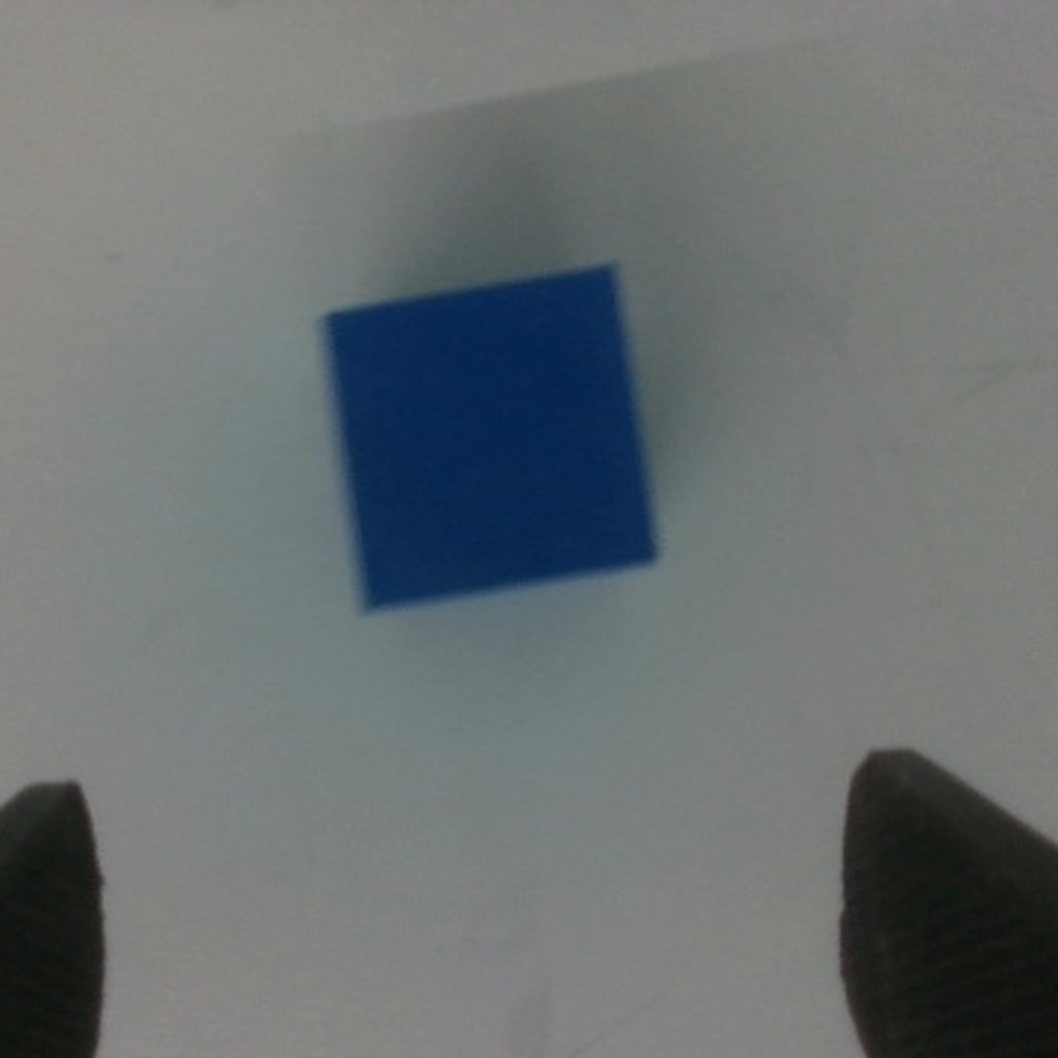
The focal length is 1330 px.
### Quick check: the blue cube wider than 9 centimetres? True or false?
false

